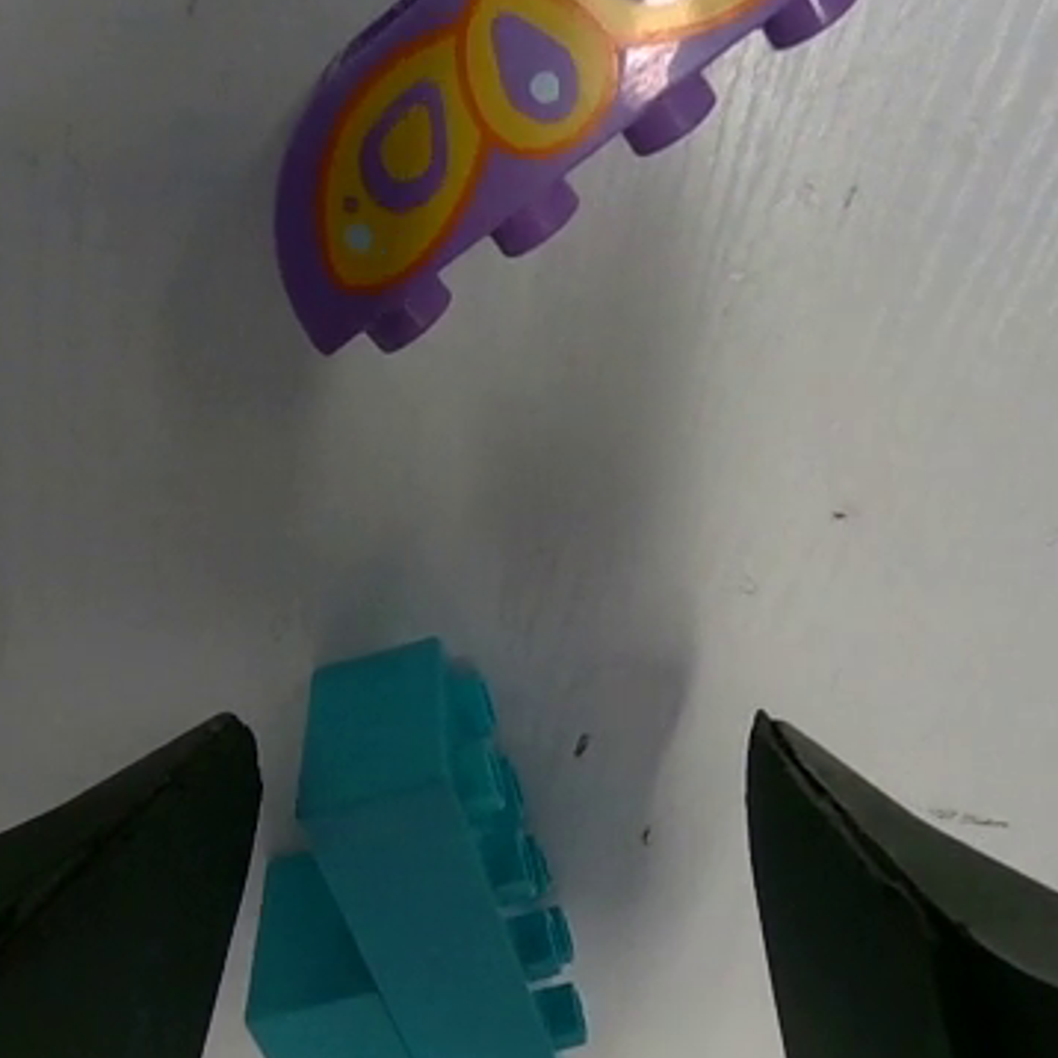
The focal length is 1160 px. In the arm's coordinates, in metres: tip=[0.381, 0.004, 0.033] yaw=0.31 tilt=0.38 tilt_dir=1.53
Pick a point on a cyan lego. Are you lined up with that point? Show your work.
Cyan lego: at (415, 896)
Where the gripper would land: (487, 662)
Gap right in the picture ~ -0.012 m
Gap up in the picture ~ -0.018 m
Picture right, in the arm's axes = (cos(yaw), sin(yaw)) = (cos(0.31), sin(0.31)) = (0.952, 0.305)
Picture up, in the arm's axes = (-sin(yaw), cos(yaw)) = (-0.305, 0.952)
Move = gap right * picture right + gap up * picture up = -0.012 * (0.952, 0.305) + (-0.018) * (-0.305, 0.952) = (-0.006, -0.021) m
Target = tip + move = (0.381, 0.004) + (-0.006, -0.021) = (0.375, -0.017) m
Length of the move = sqrt((-0.006)**2 + (-0.021)**2) = 0.022 m
Lined up (within 0.02 m)? 0.022 >= 0.02, so no
